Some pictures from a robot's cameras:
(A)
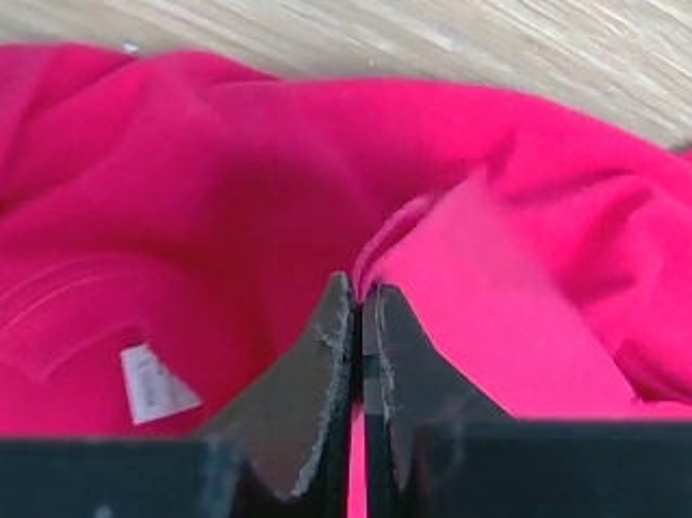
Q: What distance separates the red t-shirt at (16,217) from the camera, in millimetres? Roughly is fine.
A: 238 mm.
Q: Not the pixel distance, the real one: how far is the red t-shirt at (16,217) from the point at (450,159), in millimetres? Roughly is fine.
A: Estimated: 148 mm.
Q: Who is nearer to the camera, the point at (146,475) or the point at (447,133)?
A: The point at (146,475) sits closer.
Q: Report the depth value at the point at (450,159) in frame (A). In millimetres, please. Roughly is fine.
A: Roughly 307 mm.
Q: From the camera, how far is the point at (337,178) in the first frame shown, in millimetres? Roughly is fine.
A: Looks like 269 mm.
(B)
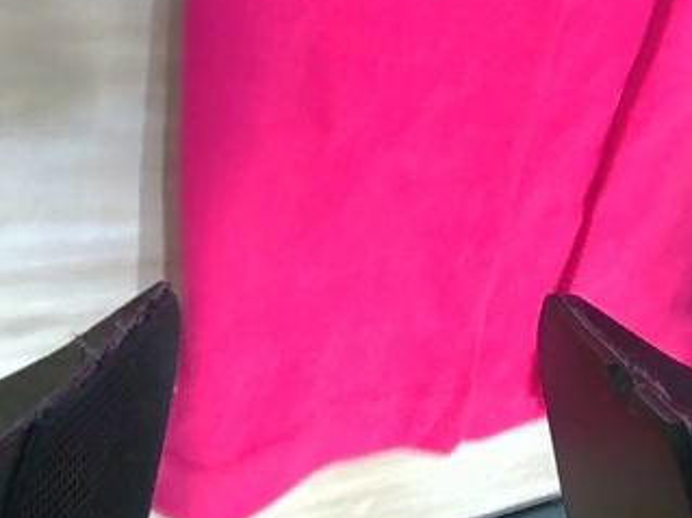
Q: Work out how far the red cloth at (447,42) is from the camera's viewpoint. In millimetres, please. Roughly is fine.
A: Approximately 209 mm.
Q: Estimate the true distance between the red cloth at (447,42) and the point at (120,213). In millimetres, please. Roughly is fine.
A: Best guess: 89 mm.
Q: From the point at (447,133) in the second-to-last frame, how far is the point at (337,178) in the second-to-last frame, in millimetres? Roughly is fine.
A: They're about 58 mm apart.
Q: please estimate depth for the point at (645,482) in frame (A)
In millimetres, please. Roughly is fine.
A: Roughly 34 mm.
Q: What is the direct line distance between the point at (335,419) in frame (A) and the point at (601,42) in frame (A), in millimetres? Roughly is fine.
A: ~315 mm
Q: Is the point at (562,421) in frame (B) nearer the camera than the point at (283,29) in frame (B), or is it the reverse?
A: Pretty sure it's the point at (562,421) in frame (B).
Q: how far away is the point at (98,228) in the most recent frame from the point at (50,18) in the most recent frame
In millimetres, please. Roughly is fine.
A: Close to 50 mm.
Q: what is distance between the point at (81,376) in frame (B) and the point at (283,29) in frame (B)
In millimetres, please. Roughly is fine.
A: Best guess: 108 mm.
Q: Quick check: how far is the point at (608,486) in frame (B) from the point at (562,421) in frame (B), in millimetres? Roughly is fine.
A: Estimated: 23 mm.
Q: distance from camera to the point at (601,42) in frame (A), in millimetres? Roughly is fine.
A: 362 mm or so.
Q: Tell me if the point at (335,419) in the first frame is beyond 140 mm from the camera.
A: no
